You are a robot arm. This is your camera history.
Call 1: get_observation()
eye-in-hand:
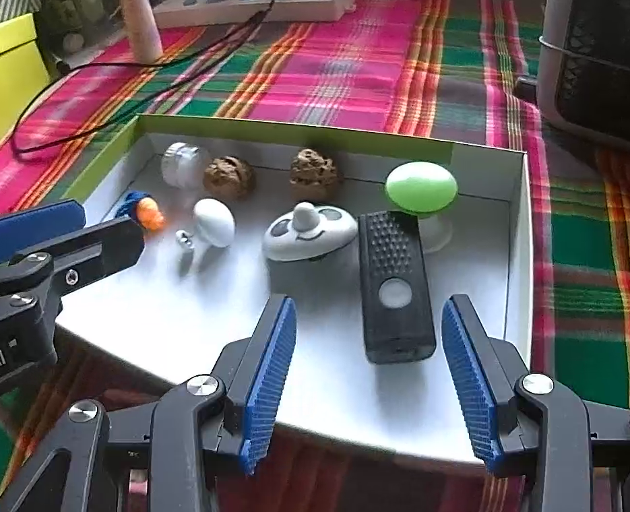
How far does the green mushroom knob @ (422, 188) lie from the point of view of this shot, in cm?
17.8
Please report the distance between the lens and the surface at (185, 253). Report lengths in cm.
21.6
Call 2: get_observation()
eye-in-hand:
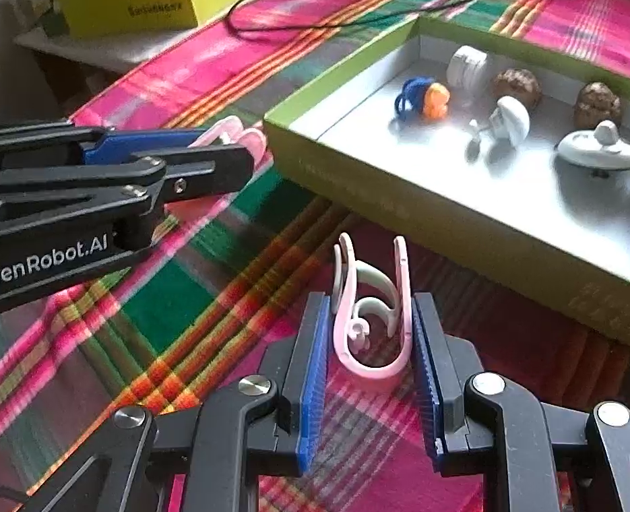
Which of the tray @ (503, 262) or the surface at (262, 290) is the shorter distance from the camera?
tray @ (503, 262)
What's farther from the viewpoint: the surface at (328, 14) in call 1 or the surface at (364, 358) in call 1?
surface at (328, 14) in call 1
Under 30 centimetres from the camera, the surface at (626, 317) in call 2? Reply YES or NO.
YES.
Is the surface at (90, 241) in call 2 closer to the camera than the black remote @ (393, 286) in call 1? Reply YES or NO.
YES.
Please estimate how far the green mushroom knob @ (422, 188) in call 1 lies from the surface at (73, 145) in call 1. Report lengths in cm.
29.3
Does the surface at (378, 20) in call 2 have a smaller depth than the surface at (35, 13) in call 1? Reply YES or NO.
YES.
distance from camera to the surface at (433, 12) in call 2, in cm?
31.1
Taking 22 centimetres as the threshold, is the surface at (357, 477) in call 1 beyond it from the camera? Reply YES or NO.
NO.
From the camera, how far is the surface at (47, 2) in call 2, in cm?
58.6
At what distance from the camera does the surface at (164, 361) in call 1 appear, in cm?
18.0
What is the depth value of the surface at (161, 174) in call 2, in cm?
11.9
